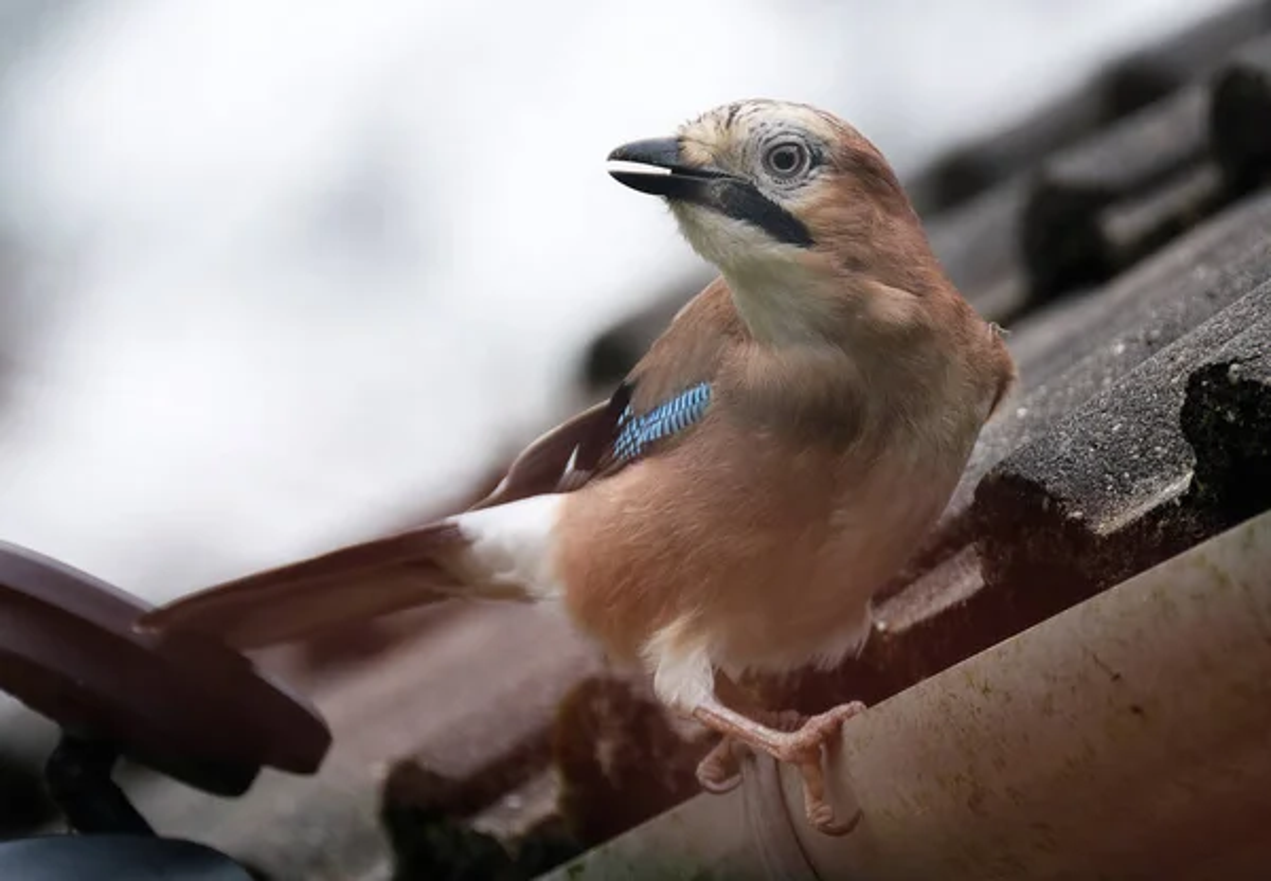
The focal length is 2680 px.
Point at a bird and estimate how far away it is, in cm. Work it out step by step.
Position in the image: (717, 450)
Endpoints: (240, 646), (933, 253)
Size in the image = √((933 - 240)² + (646 - 253)²) = 797 px
Physical size ≈ 18.0 cm
Depth = focal length × physical size / size in the image = 2680 × 18.0 / 797 = 60.5 cm
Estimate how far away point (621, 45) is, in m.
0.86
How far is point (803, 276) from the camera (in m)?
0.59
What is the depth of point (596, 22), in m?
0.88
